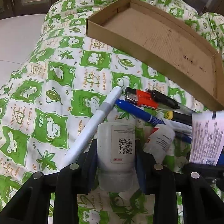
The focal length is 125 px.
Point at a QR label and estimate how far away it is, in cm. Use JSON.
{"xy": [117, 138], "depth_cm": 9.6}
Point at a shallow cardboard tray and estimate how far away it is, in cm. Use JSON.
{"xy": [157, 31], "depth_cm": 24.3}
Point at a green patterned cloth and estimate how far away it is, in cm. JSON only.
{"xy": [40, 96], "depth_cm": 13.1}
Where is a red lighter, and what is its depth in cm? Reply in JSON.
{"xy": [143, 99], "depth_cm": 16.4}
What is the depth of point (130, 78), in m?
0.176
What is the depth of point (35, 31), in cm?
81.8
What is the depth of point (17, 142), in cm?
10.3
